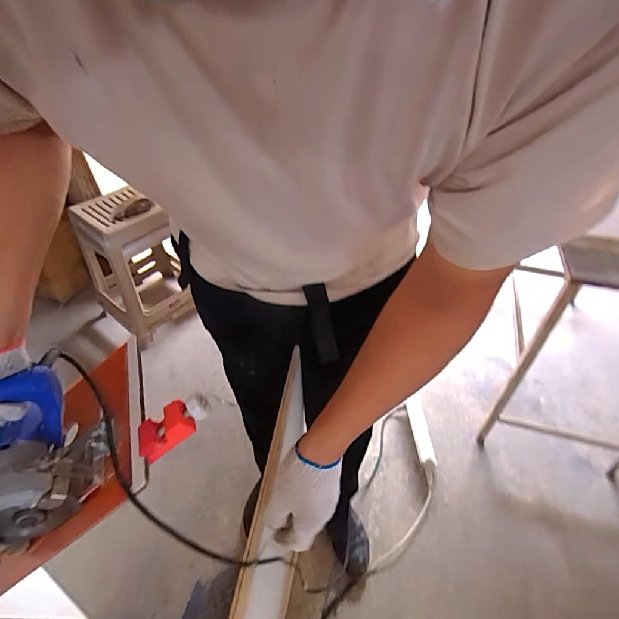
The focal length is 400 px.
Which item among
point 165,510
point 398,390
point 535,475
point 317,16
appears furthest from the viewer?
point 535,475

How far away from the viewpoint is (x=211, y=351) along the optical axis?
60.67 inches

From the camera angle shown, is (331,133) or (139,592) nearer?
(331,133)

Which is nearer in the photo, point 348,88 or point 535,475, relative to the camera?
point 348,88

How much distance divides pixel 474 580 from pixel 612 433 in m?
0.71

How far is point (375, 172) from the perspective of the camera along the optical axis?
25.4 centimetres

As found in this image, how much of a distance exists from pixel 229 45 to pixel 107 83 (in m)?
0.09

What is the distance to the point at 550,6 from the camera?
6.41 inches

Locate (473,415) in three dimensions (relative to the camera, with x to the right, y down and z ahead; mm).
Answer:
(567, 366, 1380)

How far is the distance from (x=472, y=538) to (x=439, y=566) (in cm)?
12.6

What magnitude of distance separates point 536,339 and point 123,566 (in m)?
1.25

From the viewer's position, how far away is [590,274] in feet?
2.60

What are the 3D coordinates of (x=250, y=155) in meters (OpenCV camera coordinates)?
(-0.039, -0.101, 0.262)

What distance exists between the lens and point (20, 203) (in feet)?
1.33

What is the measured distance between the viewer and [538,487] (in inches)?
48.68

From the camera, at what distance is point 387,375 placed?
1.383 ft

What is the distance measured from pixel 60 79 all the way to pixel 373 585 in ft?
3.99

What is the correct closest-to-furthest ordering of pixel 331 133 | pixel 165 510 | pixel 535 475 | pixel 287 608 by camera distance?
1. pixel 331 133
2. pixel 287 608
3. pixel 165 510
4. pixel 535 475

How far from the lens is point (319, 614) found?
1002 millimetres

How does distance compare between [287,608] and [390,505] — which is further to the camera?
[390,505]

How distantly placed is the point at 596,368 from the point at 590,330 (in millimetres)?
224

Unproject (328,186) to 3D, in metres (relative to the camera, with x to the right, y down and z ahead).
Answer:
(0.013, -0.085, 0.277)

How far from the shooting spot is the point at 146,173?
0.30 metres
